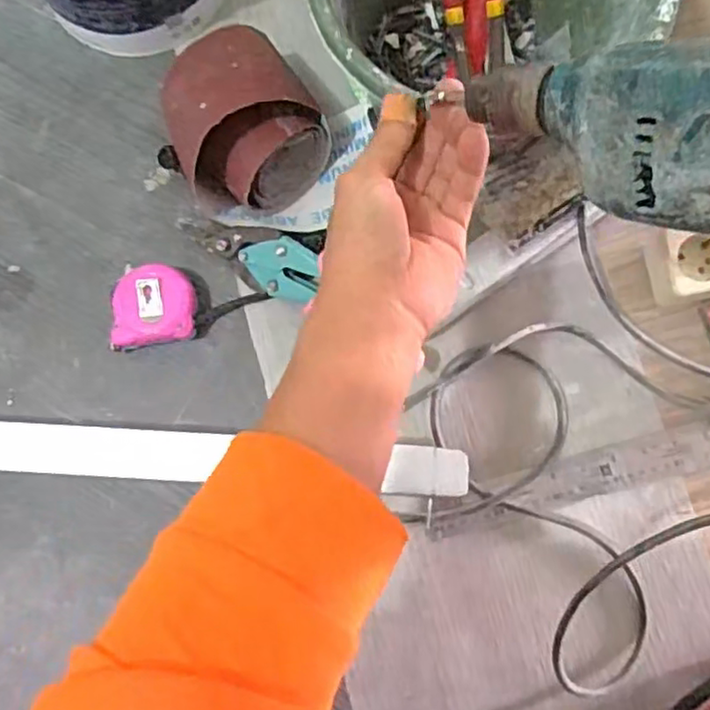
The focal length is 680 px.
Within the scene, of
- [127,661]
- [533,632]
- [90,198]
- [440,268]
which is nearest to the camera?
[127,661]

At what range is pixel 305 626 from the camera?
259 mm

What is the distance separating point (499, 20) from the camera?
528 mm

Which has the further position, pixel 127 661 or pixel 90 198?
pixel 90 198

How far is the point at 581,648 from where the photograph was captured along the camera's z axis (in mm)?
522

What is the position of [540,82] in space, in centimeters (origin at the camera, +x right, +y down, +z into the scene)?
(8.4, -12.3, 30.8)

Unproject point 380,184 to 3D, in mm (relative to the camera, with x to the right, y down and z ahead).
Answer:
(13, -89, 354)

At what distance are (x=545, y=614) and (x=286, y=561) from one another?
0.348 meters

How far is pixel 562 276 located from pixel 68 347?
425mm

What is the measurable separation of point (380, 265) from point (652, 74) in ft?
0.472

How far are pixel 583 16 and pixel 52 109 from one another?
18.08 inches

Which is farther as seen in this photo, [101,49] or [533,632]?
[101,49]

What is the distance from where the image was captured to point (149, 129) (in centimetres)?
60.5

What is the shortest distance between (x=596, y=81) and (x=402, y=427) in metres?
0.342

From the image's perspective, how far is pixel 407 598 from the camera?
1.787 feet

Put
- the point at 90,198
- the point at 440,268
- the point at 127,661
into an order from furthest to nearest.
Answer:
the point at 90,198
the point at 440,268
the point at 127,661

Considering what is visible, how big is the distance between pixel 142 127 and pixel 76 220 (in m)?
0.100

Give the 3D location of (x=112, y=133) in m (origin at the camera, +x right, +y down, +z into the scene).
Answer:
(-0.215, -0.197, 0.605)

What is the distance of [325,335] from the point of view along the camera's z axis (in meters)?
0.331

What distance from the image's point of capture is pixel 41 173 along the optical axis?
23.70 inches

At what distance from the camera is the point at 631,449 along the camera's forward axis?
553 millimetres

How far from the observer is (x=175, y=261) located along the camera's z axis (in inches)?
23.03

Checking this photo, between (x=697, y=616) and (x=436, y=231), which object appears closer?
(x=436, y=231)
